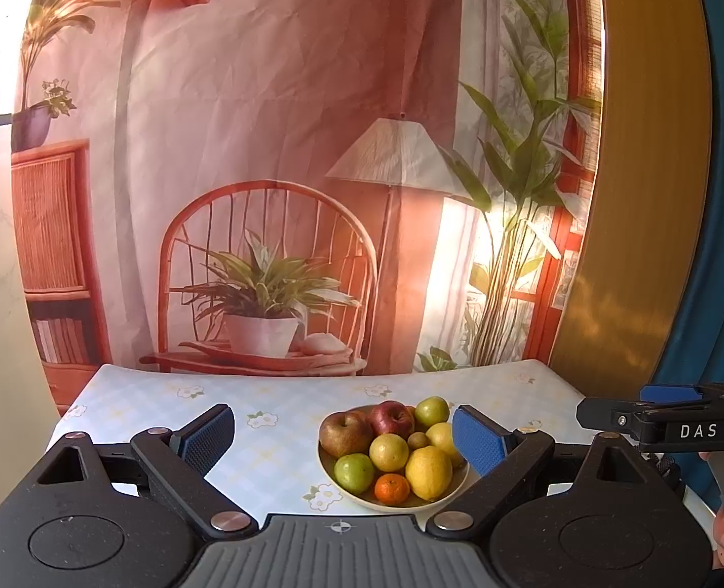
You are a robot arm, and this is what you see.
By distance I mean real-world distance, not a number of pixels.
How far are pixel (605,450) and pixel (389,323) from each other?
689 mm
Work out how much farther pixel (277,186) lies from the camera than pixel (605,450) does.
535 mm
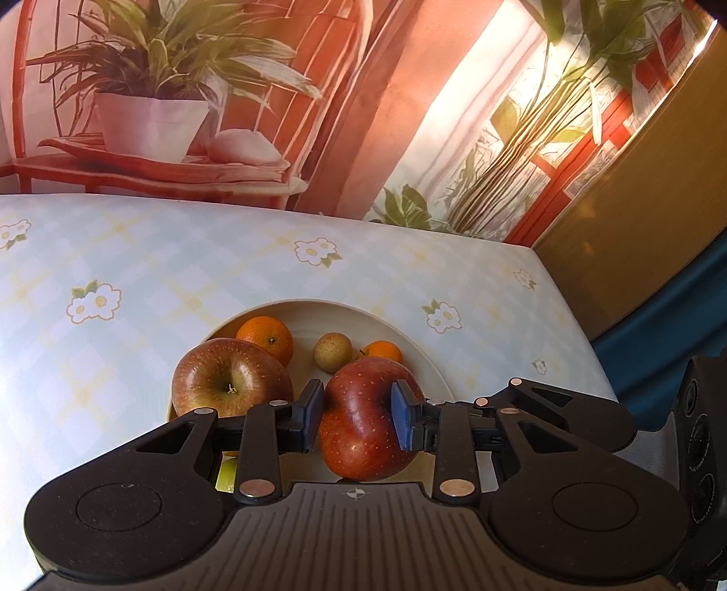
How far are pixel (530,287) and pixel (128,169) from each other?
552 mm
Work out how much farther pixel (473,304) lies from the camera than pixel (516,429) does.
277 mm
